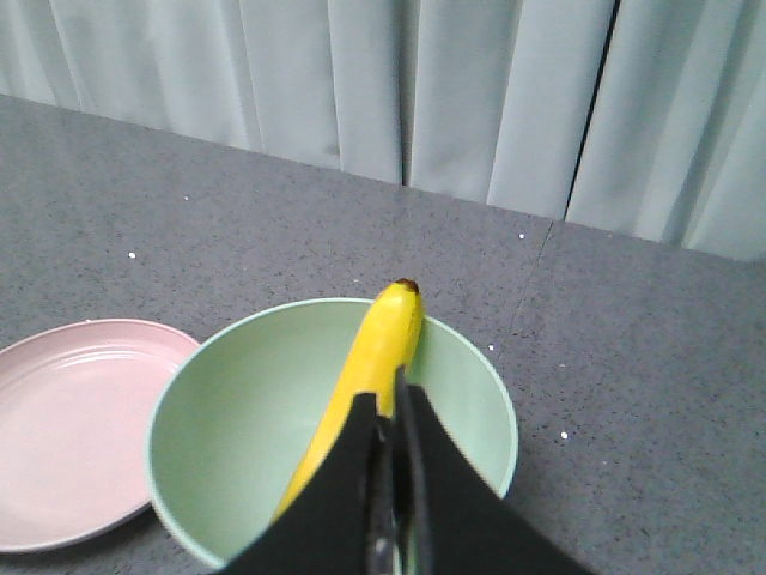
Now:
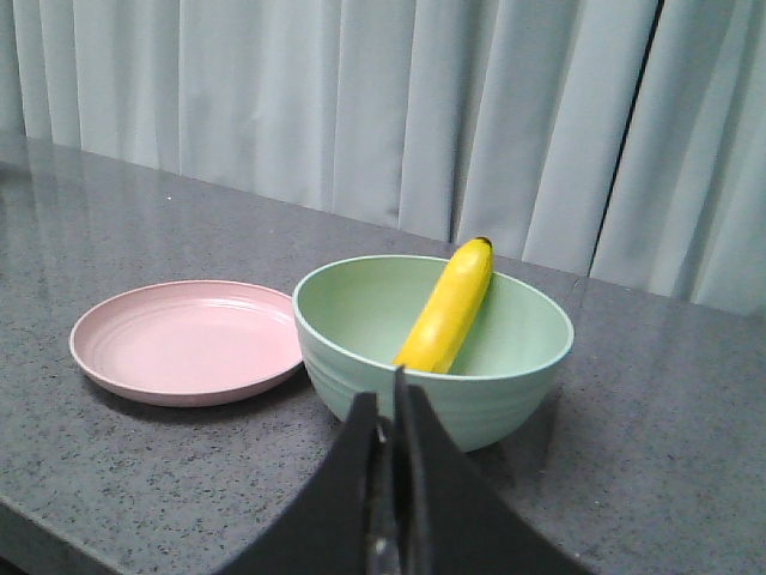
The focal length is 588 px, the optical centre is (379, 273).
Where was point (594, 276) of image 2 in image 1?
[571, 219]
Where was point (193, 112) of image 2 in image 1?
[75, 35]
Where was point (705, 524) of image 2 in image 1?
out of view
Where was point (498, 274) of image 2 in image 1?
[429, 320]
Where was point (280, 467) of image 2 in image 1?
out of view
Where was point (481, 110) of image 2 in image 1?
[422, 22]
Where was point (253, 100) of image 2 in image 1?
[142, 16]
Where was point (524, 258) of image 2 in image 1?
[489, 200]
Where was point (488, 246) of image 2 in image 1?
[415, 292]
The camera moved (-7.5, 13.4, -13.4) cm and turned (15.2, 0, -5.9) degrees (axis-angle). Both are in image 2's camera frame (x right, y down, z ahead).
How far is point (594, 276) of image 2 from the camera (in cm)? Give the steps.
Same point in image 1: (571, 219)
Lens distortion: small
Corrected for the turn = (571, 219) rotated by (-15.2, 0, 5.9) degrees = (570, 396)
Shift in y = 396 − 276 = 120 px
Pixels from centre = 396 − 273 = 123 px
Depth = (focal length × move down − pixels from centre × move ahead) ÷ shift = (588 × 13.4 − 123 × (-13.4)) ÷ 120 = (7879.2 − (-1648.2)) ÷ 120 = 9527.4 ÷ 120 = 79.4 cm
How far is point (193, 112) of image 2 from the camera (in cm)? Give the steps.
Same point in image 1: (75, 35)
Lens distortion: small
Corrected for the turn = (75, 35) rotated by (-15.2, 0, 5.9) degrees = (114, 175)
Shift in x = 114 − 193 = -79 px
Pixels from centre = 114 − 379 = -265 px
Depth = (focal length × move right − pixels from centre × move ahead) ÷ shift = (588 × (-7.5) − (-265) × (-13.4)) ÷ (-79) = (-4410 − 3551) ÷ (-79) = -7961 ÷ (-79) = 100.8 cm
